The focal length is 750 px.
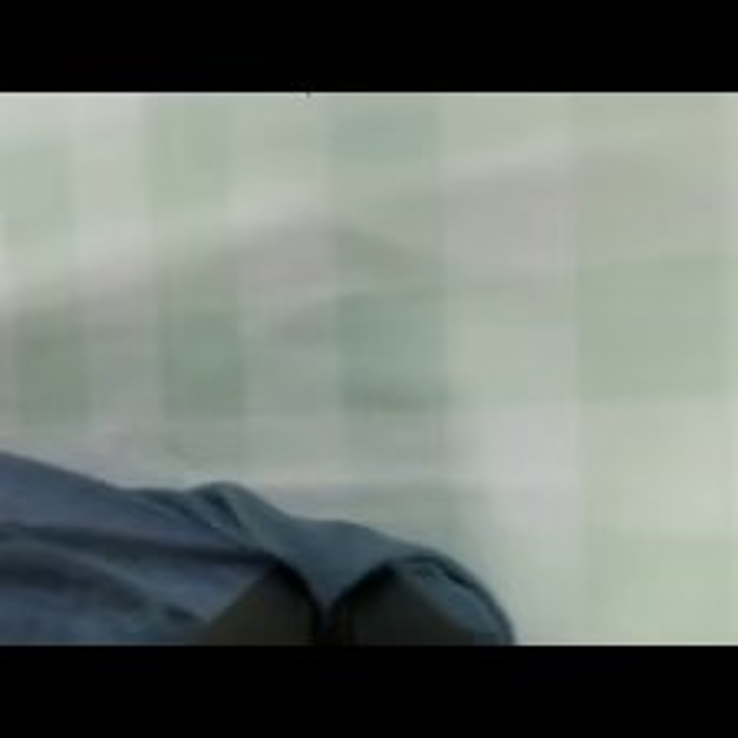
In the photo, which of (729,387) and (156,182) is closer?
(729,387)

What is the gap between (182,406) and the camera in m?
0.303

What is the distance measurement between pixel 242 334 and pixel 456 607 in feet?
0.418

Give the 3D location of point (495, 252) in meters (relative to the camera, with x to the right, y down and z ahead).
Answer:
(0.057, -0.051, 0.245)

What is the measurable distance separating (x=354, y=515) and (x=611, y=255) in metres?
0.123

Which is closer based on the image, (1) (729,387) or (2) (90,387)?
(1) (729,387)

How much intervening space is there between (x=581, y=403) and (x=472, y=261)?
0.190 ft

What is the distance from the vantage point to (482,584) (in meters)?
0.254

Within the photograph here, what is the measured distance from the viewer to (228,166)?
11.36 inches

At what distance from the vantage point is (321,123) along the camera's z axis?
270 millimetres

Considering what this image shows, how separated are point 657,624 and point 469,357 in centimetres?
10.0

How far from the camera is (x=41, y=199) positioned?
333mm

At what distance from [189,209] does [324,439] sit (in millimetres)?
107

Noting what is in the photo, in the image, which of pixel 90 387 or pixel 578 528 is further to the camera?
pixel 90 387

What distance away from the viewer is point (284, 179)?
27.8cm

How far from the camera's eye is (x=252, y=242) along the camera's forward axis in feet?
0.939

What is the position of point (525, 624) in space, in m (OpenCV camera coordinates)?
(0.067, 0.071, 0.249)

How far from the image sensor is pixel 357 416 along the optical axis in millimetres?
269

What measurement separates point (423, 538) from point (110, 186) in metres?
0.192

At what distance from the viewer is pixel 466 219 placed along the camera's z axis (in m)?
0.249

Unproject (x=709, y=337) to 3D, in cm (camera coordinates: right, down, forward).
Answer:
(11.2, -2.1, 21.8)
